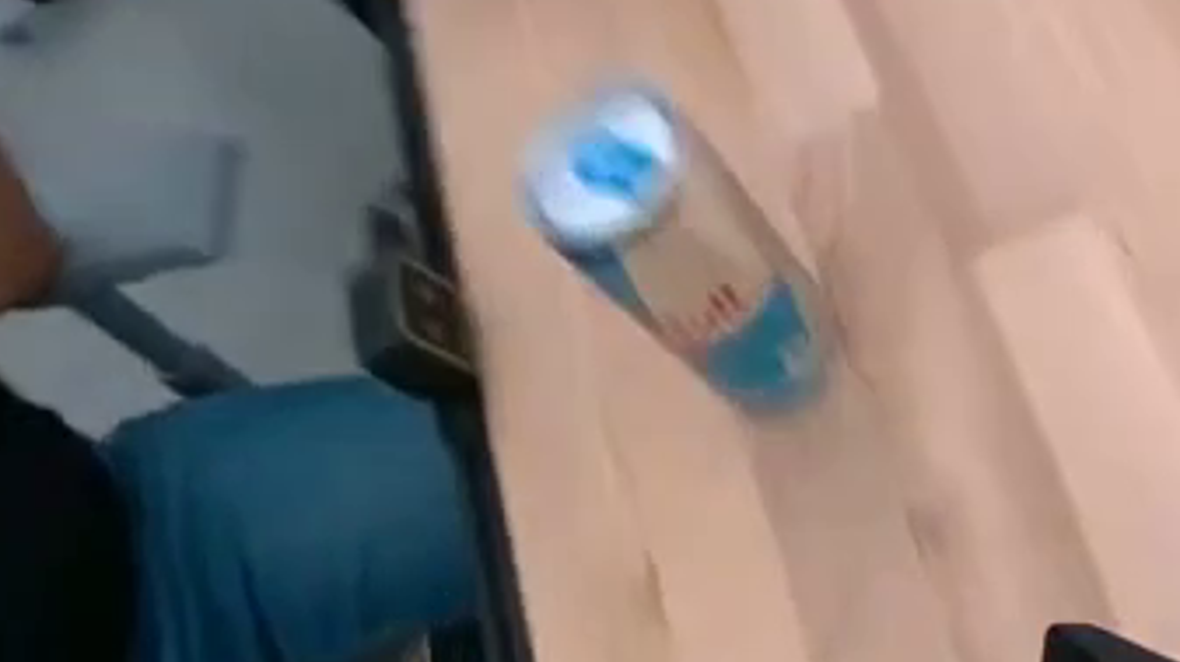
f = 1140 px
Depth reading at the blue-topped can? Measure in millimeters. No need to be exact. 303
The blue-topped can width? Measure in millimeters. No need to be exact. 50
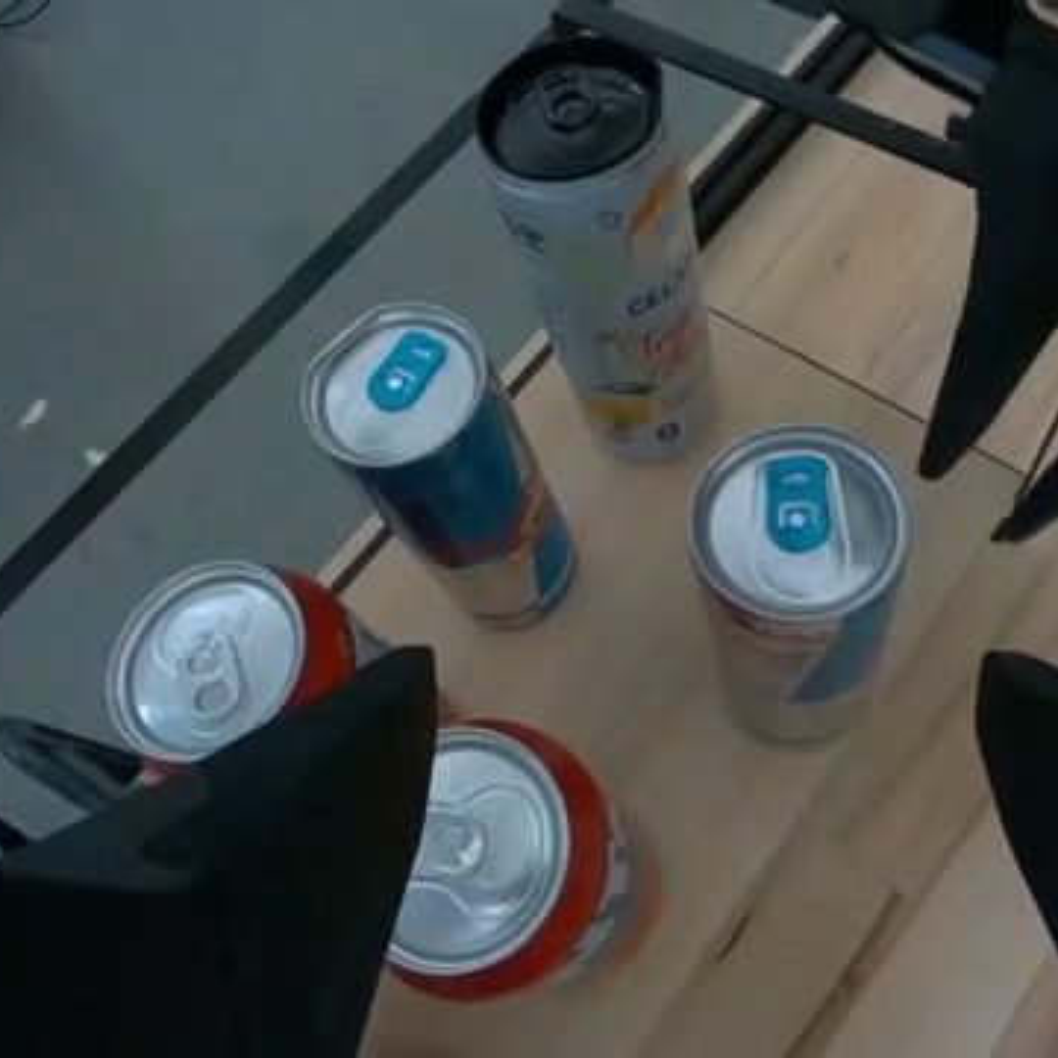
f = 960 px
Depth reading at the tall silver can seen at [574, 145]? Measure in millimeters. No need to be exact. 259
